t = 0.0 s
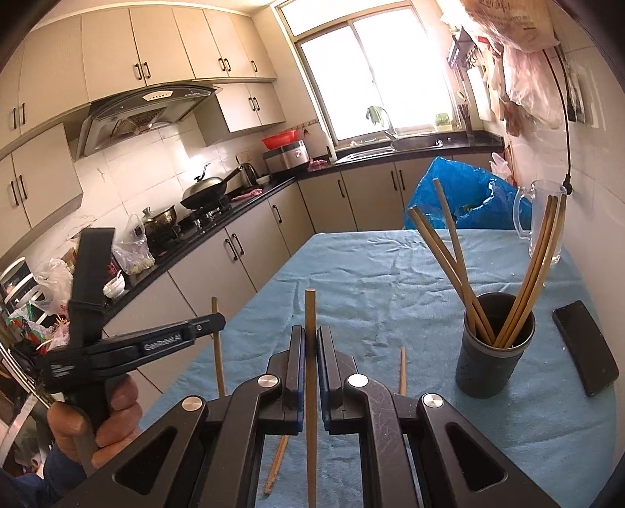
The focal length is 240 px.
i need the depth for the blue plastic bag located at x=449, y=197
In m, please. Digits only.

0.73

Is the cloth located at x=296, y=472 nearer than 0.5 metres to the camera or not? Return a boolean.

True

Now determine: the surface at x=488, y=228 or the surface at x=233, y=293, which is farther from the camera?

surface at x=233, y=293

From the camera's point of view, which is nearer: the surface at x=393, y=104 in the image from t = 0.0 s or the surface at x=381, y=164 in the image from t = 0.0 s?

surface at x=381, y=164 in the image from t = 0.0 s

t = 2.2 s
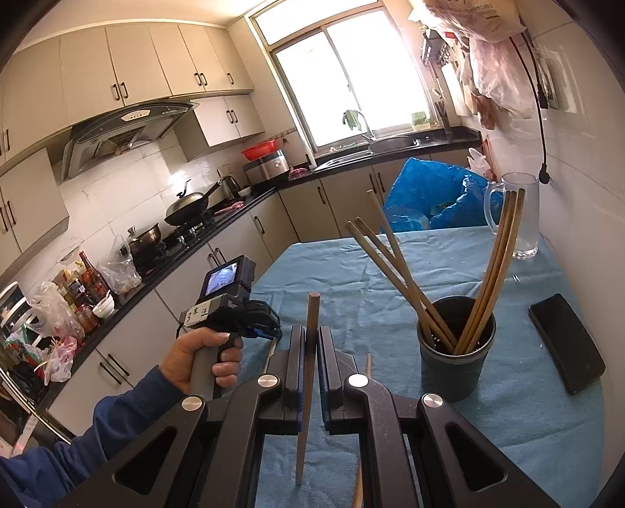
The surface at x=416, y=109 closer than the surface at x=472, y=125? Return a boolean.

False

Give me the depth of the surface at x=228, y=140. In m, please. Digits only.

1.70

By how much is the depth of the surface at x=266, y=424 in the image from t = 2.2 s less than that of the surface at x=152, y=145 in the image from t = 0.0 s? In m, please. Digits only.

1.22

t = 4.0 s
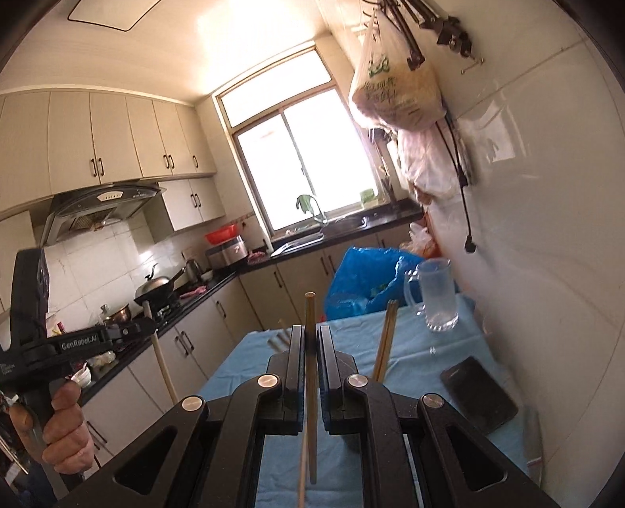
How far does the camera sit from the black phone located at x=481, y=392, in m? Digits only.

0.27

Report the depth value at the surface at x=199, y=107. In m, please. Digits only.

2.08

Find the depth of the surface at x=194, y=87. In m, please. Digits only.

1.77

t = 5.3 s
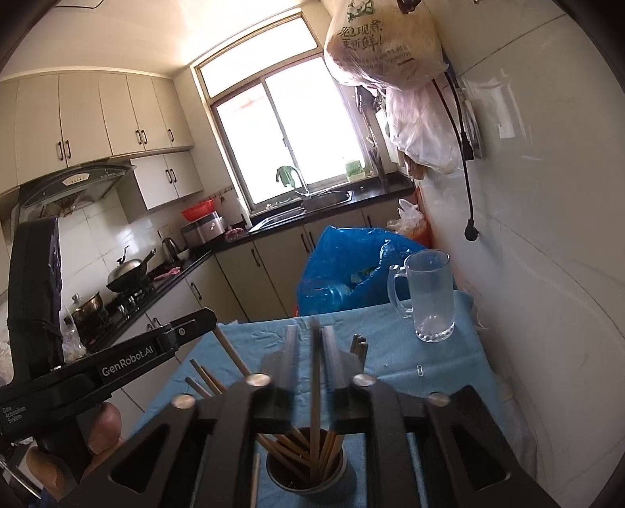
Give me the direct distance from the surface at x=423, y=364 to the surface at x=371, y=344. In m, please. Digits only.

0.12

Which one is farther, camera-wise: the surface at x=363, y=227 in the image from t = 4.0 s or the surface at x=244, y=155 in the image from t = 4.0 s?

surface at x=244, y=155 in the image from t = 4.0 s

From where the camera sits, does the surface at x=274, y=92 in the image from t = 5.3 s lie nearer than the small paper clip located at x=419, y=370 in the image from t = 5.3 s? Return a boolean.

False

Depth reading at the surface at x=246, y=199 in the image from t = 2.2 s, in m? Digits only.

1.71

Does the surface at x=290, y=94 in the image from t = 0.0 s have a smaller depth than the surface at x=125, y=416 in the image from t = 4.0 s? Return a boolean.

False

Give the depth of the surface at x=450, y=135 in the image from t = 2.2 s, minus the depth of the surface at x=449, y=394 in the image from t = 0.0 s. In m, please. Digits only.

1.20

